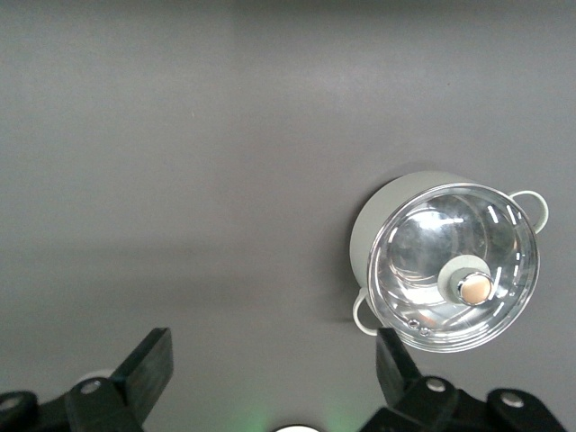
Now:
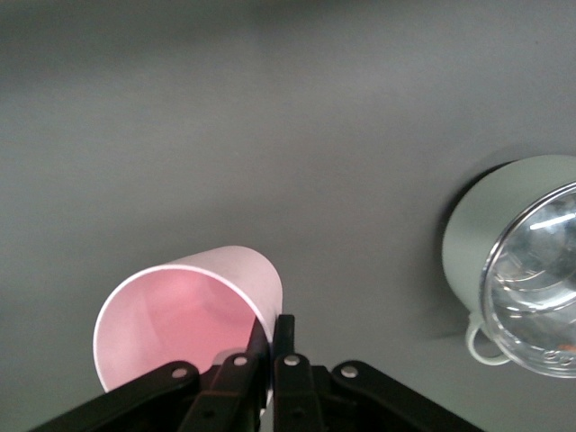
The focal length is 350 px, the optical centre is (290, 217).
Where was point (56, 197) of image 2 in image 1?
[13, 113]
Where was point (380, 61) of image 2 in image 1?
[328, 66]
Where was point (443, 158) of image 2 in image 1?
[365, 159]
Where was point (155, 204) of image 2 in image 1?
[108, 142]
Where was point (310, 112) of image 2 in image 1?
[263, 93]
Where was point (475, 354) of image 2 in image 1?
[358, 323]
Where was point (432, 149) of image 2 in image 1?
[357, 149]
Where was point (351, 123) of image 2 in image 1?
[295, 111]
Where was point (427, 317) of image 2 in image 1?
[330, 299]
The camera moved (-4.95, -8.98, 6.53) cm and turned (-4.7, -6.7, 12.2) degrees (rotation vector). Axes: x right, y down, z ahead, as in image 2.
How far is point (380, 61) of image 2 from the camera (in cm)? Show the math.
Same point in image 1: (328, 66)
Lens distortion: small
With the camera's turn undone = (328, 66) rotated by (4.7, 6.7, -12.2) degrees = (334, 19)
Parallax in x = 334 − 380 = -46 px
Pixels from centre = 334 − 290 = 44 px
Depth = (focal length × move right − pixels from centre × move ahead) / parallax = (350 × (-4.95) − 44 × 6.53) / (-46) = (-1732.5 − 287.32) / (-46) = -2019.82 / (-46) = 43.9 cm
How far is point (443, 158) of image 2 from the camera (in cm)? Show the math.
Same point in image 1: (365, 159)
Lens distortion: small
With the camera's turn undone = (365, 159) rotated by (4.7, 6.7, -12.2) degrees = (393, 107)
Parallax in y = 107 − 158 = -51 px
Pixels from centre = 107 − 217 = -110 px
Depth = (focal length × move down − pixels from centre × move ahead) / parallax = (350 × (-8.98) − (-110) × 6.53) / (-51) = (-3143 − (-718.3)) / (-51) = -2424.7 / (-51) = 47.5 cm
